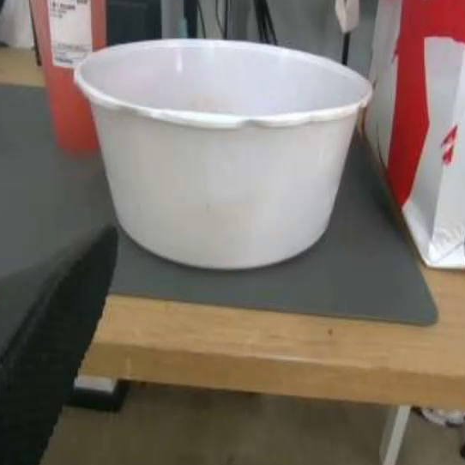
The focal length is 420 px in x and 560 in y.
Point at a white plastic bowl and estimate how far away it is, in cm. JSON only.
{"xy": [226, 135], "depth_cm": 24.7}
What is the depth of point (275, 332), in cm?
25.8
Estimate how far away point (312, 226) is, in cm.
31.8
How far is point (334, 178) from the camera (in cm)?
31.1
